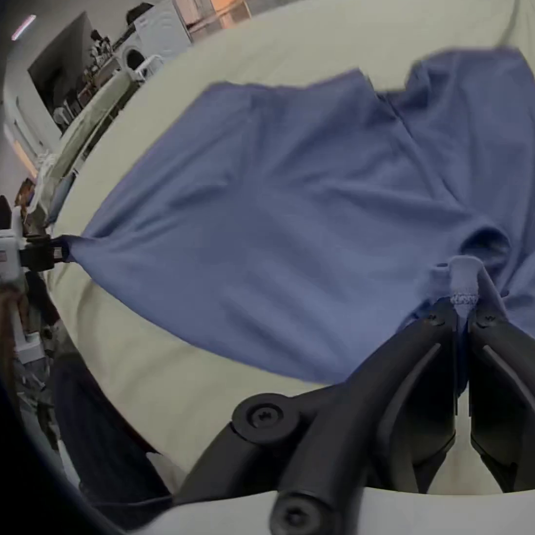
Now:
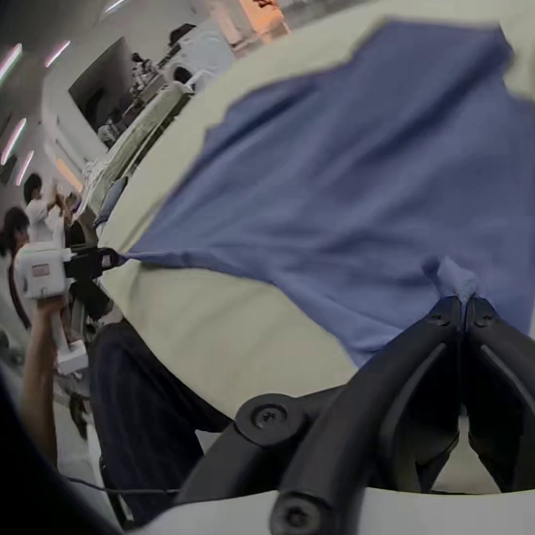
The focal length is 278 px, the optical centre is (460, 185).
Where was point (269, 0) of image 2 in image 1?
out of view
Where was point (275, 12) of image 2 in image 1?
out of view
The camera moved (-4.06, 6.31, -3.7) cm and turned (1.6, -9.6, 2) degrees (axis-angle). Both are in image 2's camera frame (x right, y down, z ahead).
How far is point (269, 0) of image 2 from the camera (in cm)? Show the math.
Match in image 1: out of view, so can't triangulate
Estimated depth ≈ 522.7 cm
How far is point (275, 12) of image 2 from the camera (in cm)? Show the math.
Match in image 1: out of view, so can't triangulate
Estimated depth ≈ 553.7 cm
